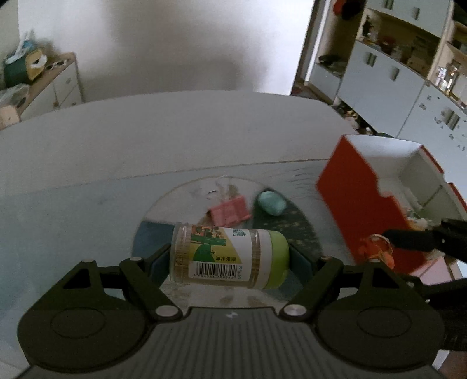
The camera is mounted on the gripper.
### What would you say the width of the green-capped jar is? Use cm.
Somewhere near 3 cm.

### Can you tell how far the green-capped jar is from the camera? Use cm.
Somewhere near 12 cm.

